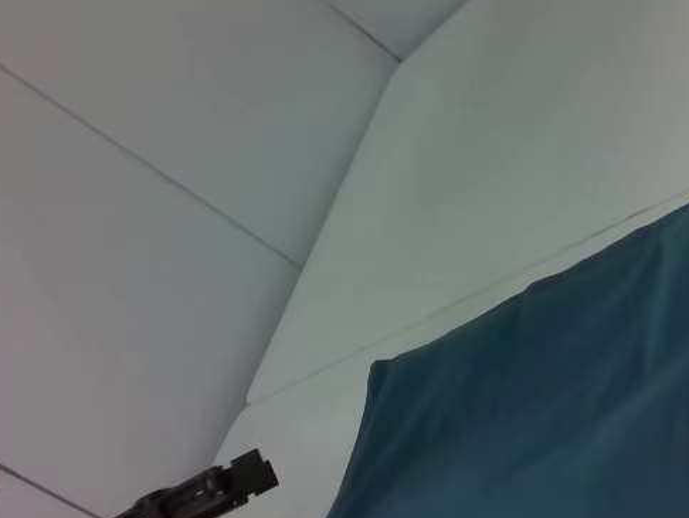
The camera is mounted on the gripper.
Estimate depth: the spot at pixel 43,111.
About 101 centimeters.
Compute the norm of the vector from the spot at pixel 207,7 to the spot at pixel 404,172.
About 40 centimeters.
Which is nearer to us in this shot, the spot at pixel 404,172 or the spot at pixel 207,7?
The spot at pixel 404,172.
What's the range from the camera to the spot at pixel 182,253?
About 107 centimeters.
distance camera the spot at pixel 112,68
About 107 centimeters.
